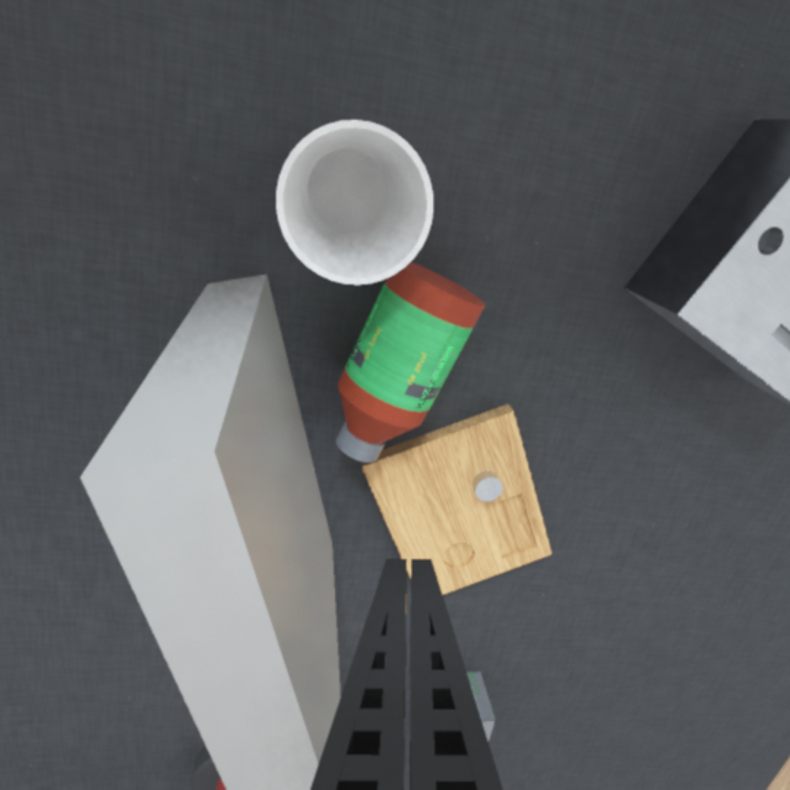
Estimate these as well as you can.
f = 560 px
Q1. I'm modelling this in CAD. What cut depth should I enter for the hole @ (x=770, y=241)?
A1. 1 cm

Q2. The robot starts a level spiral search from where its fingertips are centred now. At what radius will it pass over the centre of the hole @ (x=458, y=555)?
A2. 24 cm

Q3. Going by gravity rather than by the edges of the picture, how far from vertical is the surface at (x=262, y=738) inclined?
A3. 90°

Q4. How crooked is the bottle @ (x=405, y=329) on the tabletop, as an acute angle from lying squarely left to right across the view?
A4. 64°

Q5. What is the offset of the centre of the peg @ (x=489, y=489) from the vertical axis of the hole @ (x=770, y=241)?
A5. 23 cm

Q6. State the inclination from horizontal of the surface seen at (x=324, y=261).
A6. 81°

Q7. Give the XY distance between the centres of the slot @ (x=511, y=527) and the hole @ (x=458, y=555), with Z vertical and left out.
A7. 5 cm

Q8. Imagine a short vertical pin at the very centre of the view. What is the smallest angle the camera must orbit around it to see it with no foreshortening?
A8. 64°

